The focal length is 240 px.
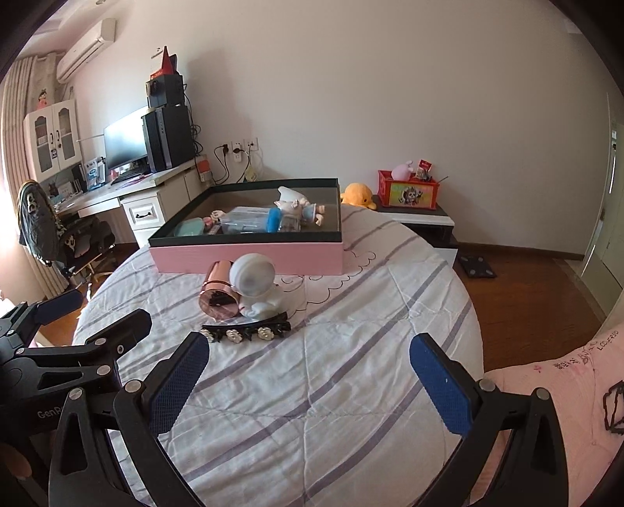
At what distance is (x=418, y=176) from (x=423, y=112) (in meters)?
0.42

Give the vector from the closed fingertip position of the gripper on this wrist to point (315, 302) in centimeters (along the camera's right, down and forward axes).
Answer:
(0.8, 0.2, 13.4)

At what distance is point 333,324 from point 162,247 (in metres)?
0.26

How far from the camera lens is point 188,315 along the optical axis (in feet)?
0.83

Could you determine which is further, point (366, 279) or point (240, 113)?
point (240, 113)

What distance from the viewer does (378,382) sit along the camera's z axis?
17.7 centimetres

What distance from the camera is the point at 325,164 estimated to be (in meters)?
1.37

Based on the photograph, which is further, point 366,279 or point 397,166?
point 397,166

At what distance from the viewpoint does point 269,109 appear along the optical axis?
1.19 m

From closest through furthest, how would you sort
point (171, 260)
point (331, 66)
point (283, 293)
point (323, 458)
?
point (323, 458)
point (283, 293)
point (171, 260)
point (331, 66)

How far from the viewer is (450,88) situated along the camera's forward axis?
965 millimetres

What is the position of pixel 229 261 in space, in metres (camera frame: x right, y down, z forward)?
(-0.093, -0.006, 0.278)

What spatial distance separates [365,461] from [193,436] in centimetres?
13.1

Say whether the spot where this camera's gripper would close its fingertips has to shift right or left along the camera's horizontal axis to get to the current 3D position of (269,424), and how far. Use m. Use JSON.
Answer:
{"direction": "left", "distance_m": 0.030}

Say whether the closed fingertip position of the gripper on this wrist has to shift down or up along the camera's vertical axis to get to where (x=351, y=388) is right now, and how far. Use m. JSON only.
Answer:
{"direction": "down", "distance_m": 0.062}

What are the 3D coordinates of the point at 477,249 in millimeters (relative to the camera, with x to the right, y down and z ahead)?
(1347, -141, 1559)

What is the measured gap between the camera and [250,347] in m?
0.22

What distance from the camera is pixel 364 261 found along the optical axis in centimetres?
31.8

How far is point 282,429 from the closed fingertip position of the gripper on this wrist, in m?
0.09

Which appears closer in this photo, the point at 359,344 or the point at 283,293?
the point at 359,344

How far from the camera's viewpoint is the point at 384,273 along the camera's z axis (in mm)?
293

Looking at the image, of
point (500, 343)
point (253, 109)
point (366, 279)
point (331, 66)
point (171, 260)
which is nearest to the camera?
point (366, 279)

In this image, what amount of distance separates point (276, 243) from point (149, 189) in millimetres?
1094

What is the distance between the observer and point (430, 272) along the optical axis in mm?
287

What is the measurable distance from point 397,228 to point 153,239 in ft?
1.29

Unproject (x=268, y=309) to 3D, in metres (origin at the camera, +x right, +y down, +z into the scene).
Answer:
(-0.039, 0.041, 0.234)

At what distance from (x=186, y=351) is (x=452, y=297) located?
27.4cm
